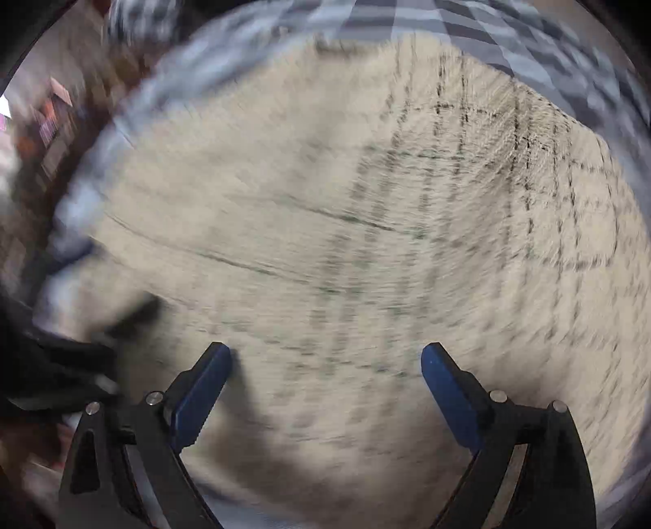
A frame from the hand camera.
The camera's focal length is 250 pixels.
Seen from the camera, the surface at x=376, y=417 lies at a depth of 4 inches.
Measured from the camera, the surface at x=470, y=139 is 5 inches away.
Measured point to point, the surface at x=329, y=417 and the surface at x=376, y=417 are 1 inch apart.
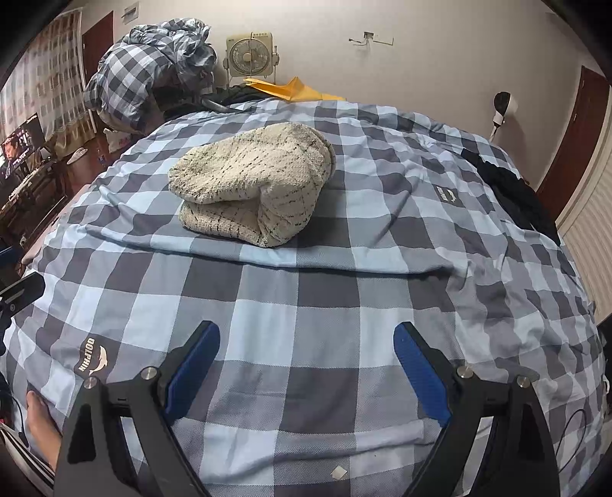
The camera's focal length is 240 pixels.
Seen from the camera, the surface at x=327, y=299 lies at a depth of 11 inches.
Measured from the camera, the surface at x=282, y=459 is 6 inches away.
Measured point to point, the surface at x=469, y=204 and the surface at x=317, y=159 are 16 inches apart.
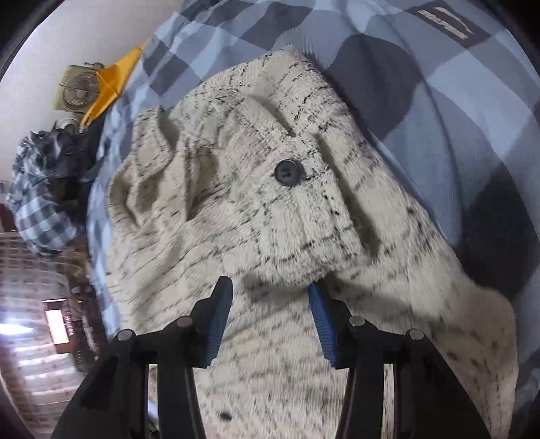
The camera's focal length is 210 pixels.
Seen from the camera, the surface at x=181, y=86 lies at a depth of 8 inches.
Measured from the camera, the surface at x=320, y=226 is 4 inches away.
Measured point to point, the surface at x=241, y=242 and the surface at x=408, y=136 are 5 inches apart.
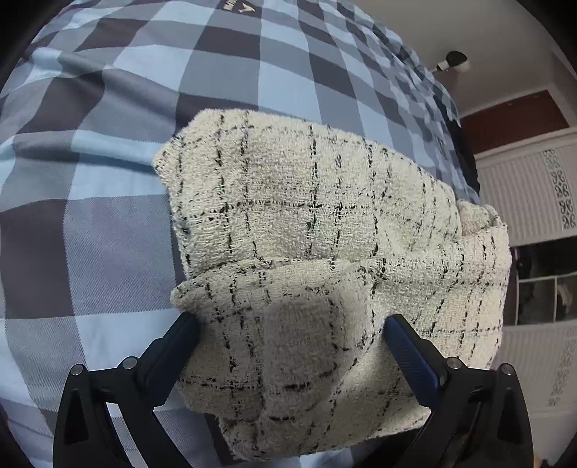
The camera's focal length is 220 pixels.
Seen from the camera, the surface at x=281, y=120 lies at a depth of 5 inches.
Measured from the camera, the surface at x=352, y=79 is 11 inches away.
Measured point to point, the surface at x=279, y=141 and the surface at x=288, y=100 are 5 inches apart.
